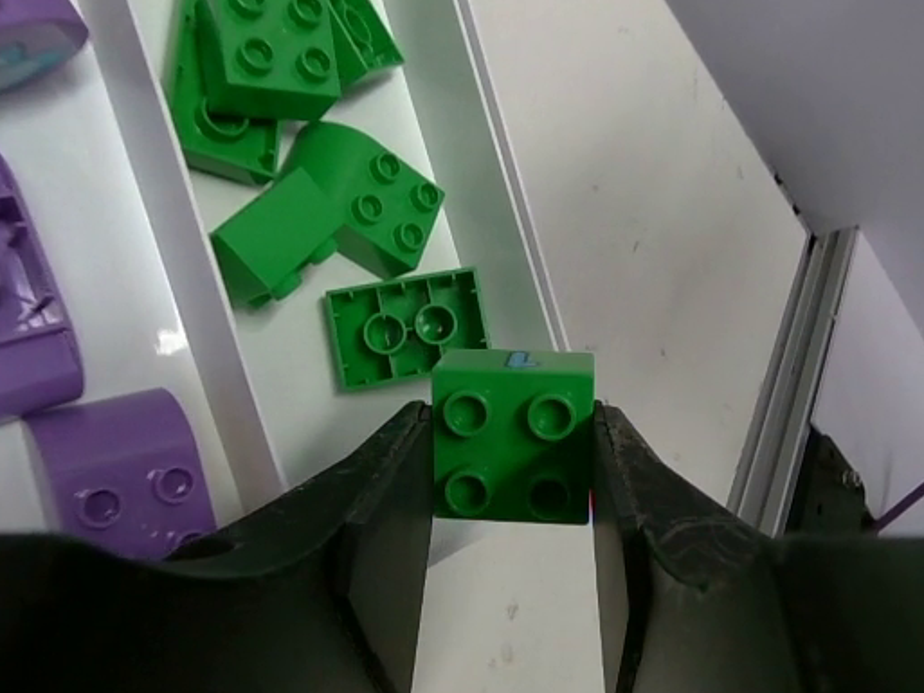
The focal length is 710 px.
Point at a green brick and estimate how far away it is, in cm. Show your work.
Pixel: (391, 326)
Opposite edges: (332, 342), (481, 316)
Apparent size = √((481 - 332)² + (342 - 316)²) = 151 px
Real size ≈ 4.8 cm
Distance = focal length · real size / apparent size = 710 · 4.8 / 151 = 22.6 cm
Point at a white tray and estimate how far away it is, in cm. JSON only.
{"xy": [126, 218], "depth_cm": 18.8}
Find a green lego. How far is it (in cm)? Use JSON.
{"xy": [510, 411], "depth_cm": 13.6}
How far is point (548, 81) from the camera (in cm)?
32.4
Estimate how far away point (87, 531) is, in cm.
15.6
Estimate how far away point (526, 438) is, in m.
0.137
